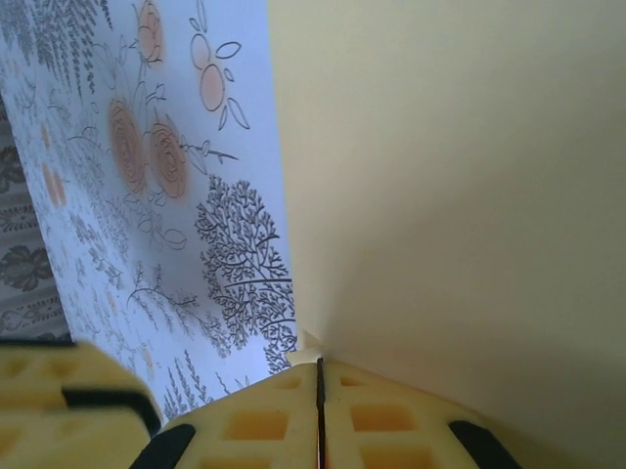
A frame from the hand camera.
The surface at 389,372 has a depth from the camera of seventy-nine millimetres.
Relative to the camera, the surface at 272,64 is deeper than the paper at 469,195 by twenty-four millimetres.
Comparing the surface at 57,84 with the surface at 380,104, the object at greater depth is the surface at 57,84.
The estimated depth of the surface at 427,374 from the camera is seventy-two millimetres.
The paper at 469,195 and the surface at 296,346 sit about sixty-four millimetres from each other.
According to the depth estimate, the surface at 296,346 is one hundred three millimetres from the camera.
